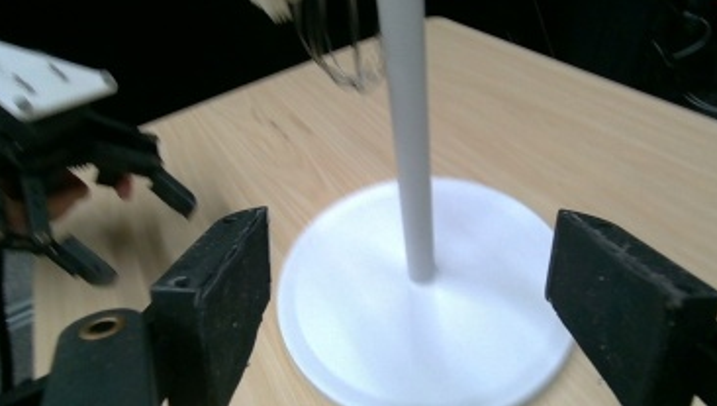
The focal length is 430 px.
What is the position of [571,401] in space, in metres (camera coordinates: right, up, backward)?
(0.121, -0.113, -0.239)

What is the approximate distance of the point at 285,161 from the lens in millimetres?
437

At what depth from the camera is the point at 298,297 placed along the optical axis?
304mm

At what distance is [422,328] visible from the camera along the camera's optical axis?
0.900 ft

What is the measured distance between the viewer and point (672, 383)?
67mm

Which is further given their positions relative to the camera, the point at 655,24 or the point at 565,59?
the point at 565,59

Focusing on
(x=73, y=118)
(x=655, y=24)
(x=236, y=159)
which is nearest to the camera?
(x=73, y=118)

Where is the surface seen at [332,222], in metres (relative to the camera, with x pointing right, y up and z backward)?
(-0.022, -0.016, -0.353)

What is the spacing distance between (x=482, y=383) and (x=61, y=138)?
0.312 metres

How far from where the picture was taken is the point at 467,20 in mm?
1469

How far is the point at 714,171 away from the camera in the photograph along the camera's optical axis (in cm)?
35.2

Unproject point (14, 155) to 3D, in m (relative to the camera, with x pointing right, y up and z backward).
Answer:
(-0.215, 0.029, -0.268)

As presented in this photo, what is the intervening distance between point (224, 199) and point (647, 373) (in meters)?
0.383

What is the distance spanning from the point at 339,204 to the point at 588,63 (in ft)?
4.036

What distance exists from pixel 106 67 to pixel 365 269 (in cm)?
98.0

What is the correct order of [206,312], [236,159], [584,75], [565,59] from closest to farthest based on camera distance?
[206,312] < [236,159] < [584,75] < [565,59]

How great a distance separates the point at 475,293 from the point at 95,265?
246 millimetres

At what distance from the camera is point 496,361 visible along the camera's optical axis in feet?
0.825

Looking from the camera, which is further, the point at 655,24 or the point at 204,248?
the point at 655,24

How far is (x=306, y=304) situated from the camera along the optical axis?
0.977 feet

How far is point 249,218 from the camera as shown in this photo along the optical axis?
0.090 m

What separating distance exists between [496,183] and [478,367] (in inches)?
7.05

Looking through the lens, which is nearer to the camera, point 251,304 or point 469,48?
point 251,304
